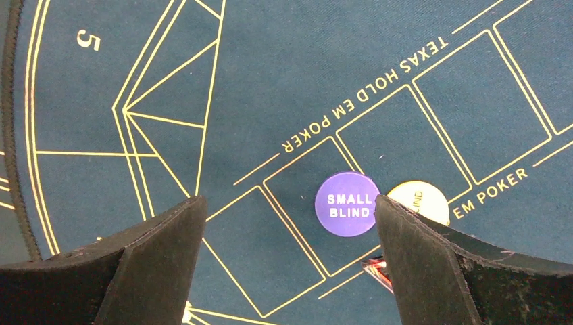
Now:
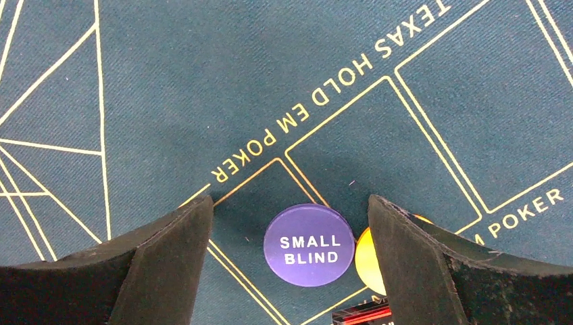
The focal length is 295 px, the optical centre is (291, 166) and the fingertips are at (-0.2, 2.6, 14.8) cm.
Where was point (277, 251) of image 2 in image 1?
[325, 206]
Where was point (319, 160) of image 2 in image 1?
[359, 139]
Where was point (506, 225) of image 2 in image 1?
[489, 194]
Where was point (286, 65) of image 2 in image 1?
[342, 73]
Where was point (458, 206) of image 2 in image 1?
[455, 178]
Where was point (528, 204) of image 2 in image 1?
[503, 179]
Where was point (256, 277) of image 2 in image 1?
[305, 230]
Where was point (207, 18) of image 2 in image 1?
[292, 40]
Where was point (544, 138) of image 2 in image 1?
[511, 131]
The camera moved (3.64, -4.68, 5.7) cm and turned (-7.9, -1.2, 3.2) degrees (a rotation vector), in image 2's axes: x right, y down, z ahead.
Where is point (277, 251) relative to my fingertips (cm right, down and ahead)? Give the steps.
In image 1: (325, 206)
Lens distortion: small
Corrected for the turn = (325, 206) rotated by (7.9, 1.2, -3.2) degrees = (332, 163)
Disparity in y = 163 − 251 = -88 px
Pixels from centre = 163 − 166 = -3 px
Depth = (focal length × move down − pixels from centre × move ahead) ÷ disparity = (295 × (-4.68) − (-3) × 5.7) ÷ (-88) = (-1380.6 − (-17.1)) ÷ (-88) = -1363.5 ÷ (-88) = 15.5 cm
Right of the camera = (x − centre x) × depth ÷ focal length = (277 − 291) × 15.5 ÷ 295 = -0.7 cm
Down from the camera = (y − centre y) × depth ÷ focal length = (251 − 166) × 15.5 ÷ 295 = 4.5 cm
From the fingertips = (right, down, depth) − fingertips = (-0.7, 4.5, 15.5) − (-0.2, 2.6, 14.8) = (-0.5, 1.9, 0.7) cm
Between the fingers? maybe
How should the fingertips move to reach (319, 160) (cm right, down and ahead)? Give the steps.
In image 1: (359, 139)
Lens distortion: small
Corrected for the turn = (359, 139) rotated by (7.9, 1.2, -3.2) degrees = (364, 93)
Disparity in y = 93 − 160 = -67 px
Pixels from centre = 93 − 166 = -73 px
Depth = (focal length × move down − pixels from centre × move ahead) ÷ disparity = (295 × (-4.68) − (-73) × 5.7) ÷ (-67) = (-1380.6 − (-416.1)) ÷ (-67) = -964.5 ÷ (-67) = 14.4 cm
Right of the camera = (x − centre x) × depth ÷ focal length = (319 − 291) × 14.4 ÷ 295 = 1.4 cm
Down from the camera = (y − centre y) × depth ÷ focal length = (160 − 166) × 14.4 ÷ 295 = -0.3 cm
From the fingertips = (right, down, depth) − fingertips = (1.4, -0.3, 14.4) − (-0.2, 2.6, 14.8) = (1.6, -2.9, -0.4) cm
Between the fingers? no
